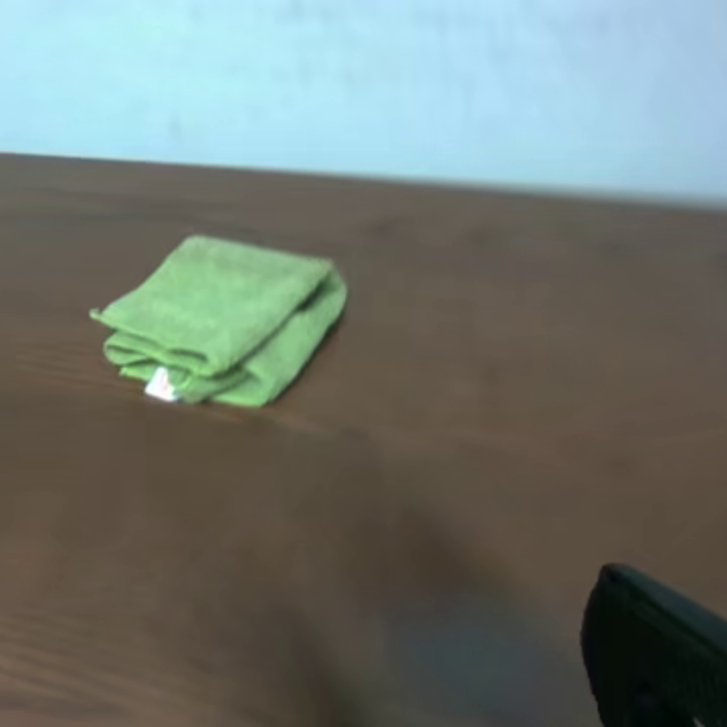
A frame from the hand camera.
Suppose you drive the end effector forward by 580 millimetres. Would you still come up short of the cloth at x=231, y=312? no
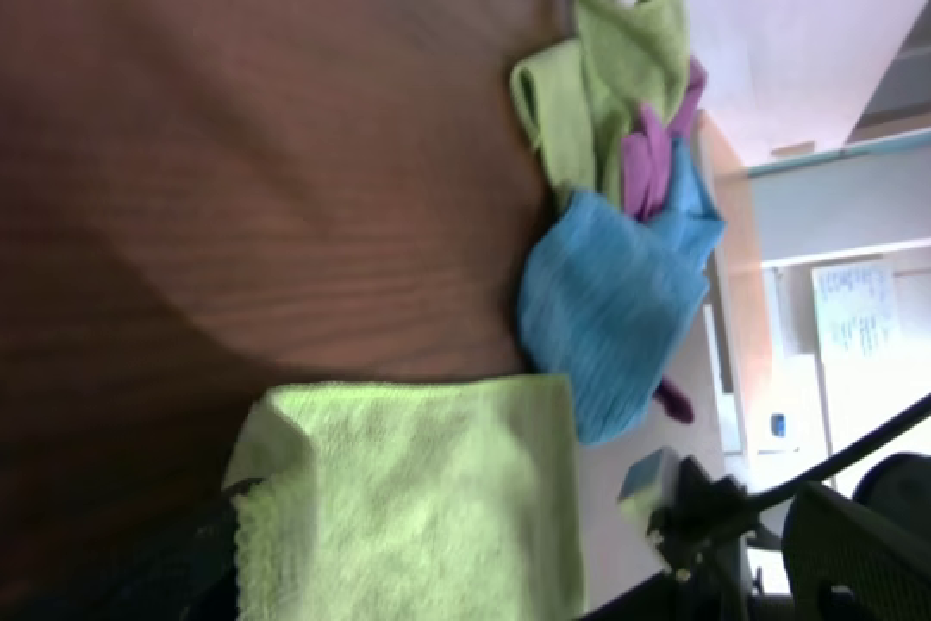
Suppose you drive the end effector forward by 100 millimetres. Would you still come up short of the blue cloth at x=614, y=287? yes
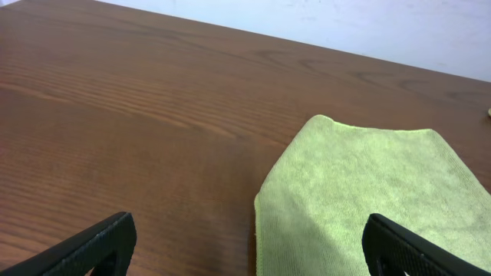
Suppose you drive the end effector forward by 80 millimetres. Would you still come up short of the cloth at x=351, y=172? yes
